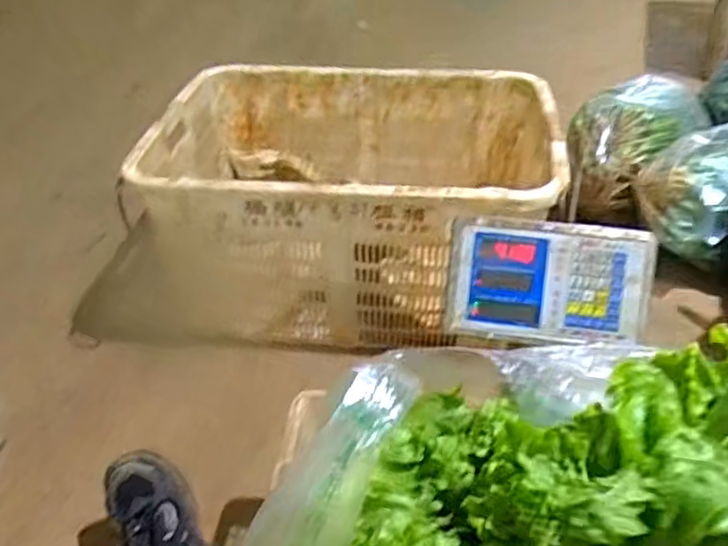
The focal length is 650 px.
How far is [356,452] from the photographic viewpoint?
0.399m

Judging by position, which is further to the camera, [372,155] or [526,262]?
[372,155]

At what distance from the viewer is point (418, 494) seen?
2.101ft

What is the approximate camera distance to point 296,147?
4.534 ft

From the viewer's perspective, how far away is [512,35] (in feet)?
8.030

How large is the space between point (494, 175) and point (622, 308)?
63.2cm

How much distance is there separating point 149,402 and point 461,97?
81.2 cm

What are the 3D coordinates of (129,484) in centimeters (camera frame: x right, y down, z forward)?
(-28.2, 25.4, 78.1)

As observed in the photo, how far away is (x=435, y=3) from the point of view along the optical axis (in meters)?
2.415

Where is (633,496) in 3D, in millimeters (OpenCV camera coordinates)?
(123, 102, 295)

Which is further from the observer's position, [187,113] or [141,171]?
[187,113]

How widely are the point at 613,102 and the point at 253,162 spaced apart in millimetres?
777

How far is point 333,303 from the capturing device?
1.089m

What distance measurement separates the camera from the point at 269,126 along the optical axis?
1361 millimetres

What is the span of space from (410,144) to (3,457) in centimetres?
92.3

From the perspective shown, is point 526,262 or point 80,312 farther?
point 80,312

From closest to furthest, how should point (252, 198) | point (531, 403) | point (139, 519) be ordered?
point (531, 403) < point (139, 519) < point (252, 198)

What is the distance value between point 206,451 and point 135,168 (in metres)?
0.455

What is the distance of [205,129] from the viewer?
1319 millimetres

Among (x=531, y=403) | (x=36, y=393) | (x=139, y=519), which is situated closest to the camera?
(x=531, y=403)

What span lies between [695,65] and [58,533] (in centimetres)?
241.8

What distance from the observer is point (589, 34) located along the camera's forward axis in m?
2.403

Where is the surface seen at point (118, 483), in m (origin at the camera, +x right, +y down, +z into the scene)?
(-0.293, 0.252, 0.777)
